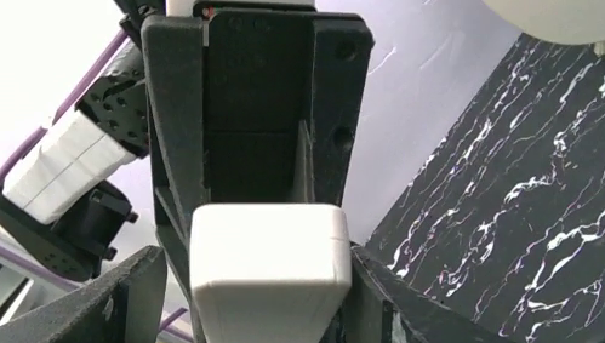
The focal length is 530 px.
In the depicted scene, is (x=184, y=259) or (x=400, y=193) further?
(x=400, y=193)

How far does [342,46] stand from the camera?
0.649ft

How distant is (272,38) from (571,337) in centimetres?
35.7

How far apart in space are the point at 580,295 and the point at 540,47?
406 millimetres

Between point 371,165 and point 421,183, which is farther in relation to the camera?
point 371,165

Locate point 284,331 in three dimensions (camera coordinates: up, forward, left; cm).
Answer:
(-4.3, 14.0, 0.5)

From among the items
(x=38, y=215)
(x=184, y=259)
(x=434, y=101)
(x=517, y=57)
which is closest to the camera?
(x=184, y=259)

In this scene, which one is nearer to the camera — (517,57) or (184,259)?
(184,259)

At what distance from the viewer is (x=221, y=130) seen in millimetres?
217

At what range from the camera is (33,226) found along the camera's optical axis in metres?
0.46

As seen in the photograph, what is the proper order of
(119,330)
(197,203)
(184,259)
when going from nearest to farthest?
(119,330)
(197,203)
(184,259)

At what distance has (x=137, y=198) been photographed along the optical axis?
2.659 feet

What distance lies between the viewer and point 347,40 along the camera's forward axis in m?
0.20

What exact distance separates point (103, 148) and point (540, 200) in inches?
16.60

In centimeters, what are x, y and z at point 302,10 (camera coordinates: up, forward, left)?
(6.4, 21.1, 0.0)

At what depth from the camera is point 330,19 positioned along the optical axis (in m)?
0.20

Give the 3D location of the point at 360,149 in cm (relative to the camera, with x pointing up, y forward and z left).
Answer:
(3.4, 84.2, -9.1)

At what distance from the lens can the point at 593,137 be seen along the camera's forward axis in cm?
52.9

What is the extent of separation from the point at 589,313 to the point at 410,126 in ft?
1.52

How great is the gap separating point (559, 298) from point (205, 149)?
0.36 meters

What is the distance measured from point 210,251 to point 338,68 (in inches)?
4.25

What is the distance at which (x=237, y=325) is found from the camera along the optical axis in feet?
0.44

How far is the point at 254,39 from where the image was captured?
7.90 inches
